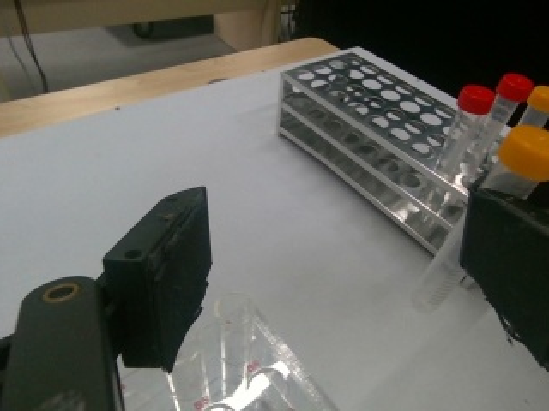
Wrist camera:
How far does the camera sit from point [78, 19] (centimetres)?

138.2 centimetres.

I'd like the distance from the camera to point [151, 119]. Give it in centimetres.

41.0 centimetres.

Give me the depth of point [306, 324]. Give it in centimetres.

25.3 centimetres.

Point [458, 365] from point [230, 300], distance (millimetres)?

182 millimetres.

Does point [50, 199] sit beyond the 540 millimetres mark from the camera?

Nope.

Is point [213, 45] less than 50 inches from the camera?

Nope.

